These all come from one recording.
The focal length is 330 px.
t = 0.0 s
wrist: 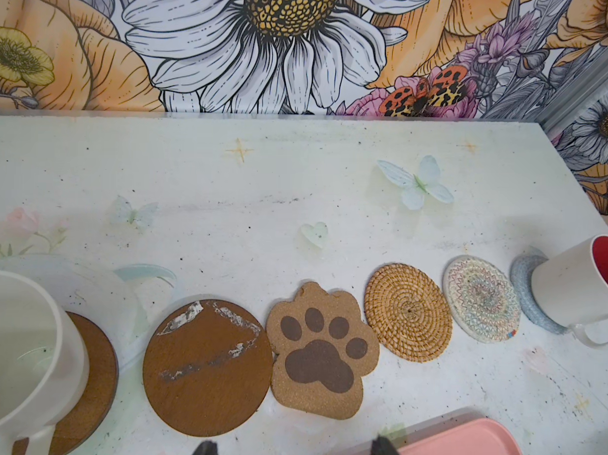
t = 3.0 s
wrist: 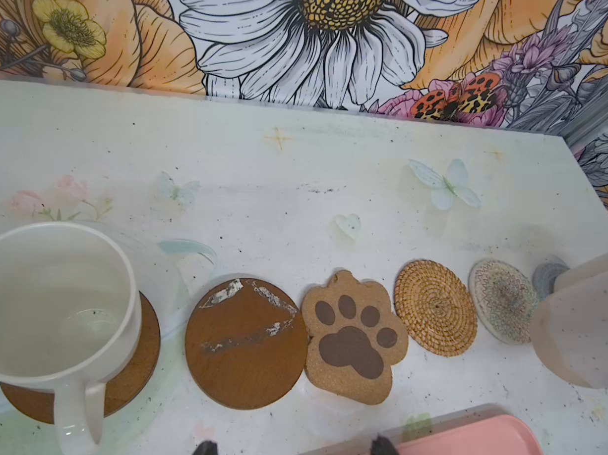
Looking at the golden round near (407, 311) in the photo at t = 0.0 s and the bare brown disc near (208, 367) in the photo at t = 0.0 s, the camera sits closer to the bare brown disc.
